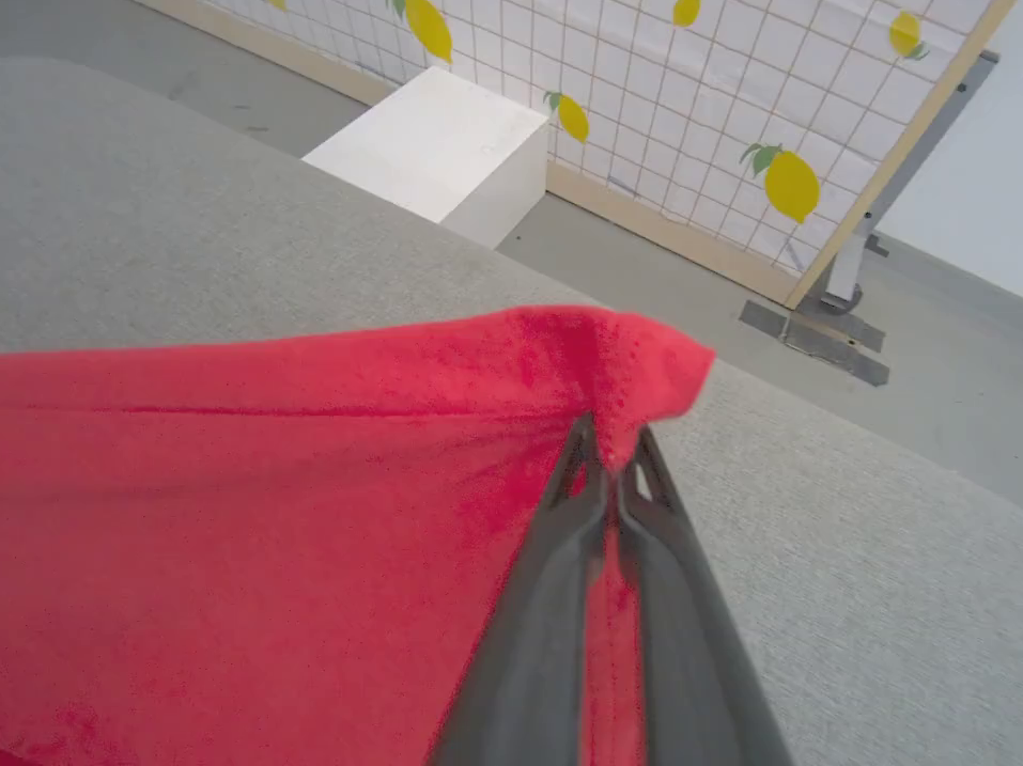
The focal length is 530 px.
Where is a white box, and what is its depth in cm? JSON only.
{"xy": [440, 152], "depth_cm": 75.0}
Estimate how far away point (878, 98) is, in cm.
59.1
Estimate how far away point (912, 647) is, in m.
0.28
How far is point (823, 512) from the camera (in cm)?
31.3
